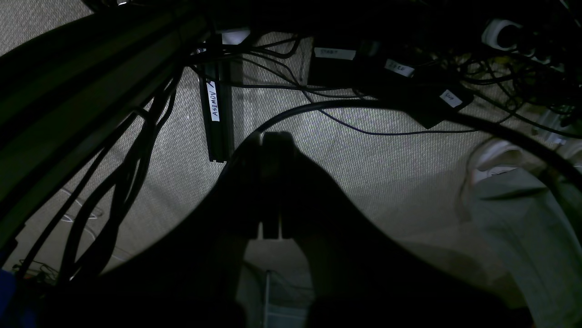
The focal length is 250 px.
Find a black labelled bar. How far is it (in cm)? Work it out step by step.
Location: (215, 119)
Edges: (213, 161), (219, 61)
Size in the image = sqrt((219 - 213)^2 + (161 - 61)^2) = 100 px
Physical size ≈ 28.9 cm
Distance = focal length * physical size / size in the image = 250 * 28.9 / 100 = 72.2 cm
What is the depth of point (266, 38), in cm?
59.0
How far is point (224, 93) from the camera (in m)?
0.651
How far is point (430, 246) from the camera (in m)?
1.083
